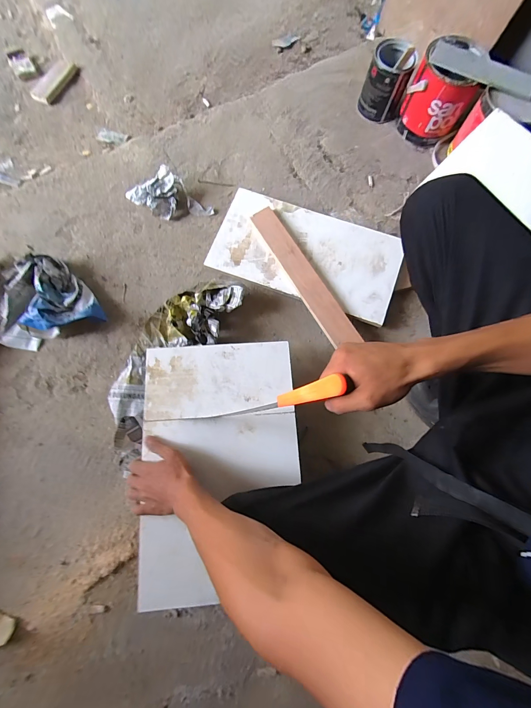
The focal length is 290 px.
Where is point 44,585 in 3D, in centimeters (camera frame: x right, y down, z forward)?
(-41.2, 43.1, 54.8)

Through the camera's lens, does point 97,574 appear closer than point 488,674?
No

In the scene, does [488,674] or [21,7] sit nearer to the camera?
[488,674]

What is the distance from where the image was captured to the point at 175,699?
0.52m

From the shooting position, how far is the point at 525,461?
13.90 inches

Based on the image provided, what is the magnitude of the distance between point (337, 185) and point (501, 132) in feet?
1.18

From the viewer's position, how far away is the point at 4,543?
555 mm

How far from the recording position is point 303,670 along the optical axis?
19.6cm

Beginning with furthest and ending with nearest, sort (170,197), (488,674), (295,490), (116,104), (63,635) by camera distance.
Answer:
1. (116,104)
2. (170,197)
3. (63,635)
4. (295,490)
5. (488,674)

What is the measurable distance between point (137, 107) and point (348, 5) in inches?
32.96

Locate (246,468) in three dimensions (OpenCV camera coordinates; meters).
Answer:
(-0.033, 0.197, 0.510)

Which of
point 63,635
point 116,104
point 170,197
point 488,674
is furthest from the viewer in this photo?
point 116,104

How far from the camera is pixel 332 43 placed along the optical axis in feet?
3.08

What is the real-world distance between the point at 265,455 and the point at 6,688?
0.59 metres

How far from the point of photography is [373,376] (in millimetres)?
300

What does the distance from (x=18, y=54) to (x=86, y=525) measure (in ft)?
4.22

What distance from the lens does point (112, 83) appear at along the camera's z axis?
2.797ft

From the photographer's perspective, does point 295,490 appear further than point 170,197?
No

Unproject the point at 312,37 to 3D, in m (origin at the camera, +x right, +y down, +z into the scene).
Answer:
(0.151, -1.021, 0.950)

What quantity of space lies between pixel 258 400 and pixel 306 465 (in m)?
0.18

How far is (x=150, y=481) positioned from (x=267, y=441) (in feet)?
0.66

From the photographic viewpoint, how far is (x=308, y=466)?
1.980 feet

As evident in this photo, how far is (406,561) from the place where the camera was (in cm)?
35.5
